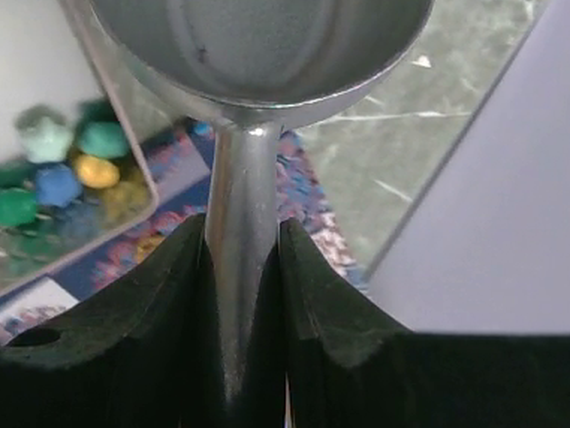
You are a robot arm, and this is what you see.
The surface at 178,126 vs the surface at 214,17, which is nearer the lens?

The surface at 214,17

Guess how far the surface at 500,285 is from the lens.

~19.7 in

the depth at the surface at 166,226?

~14.9 in

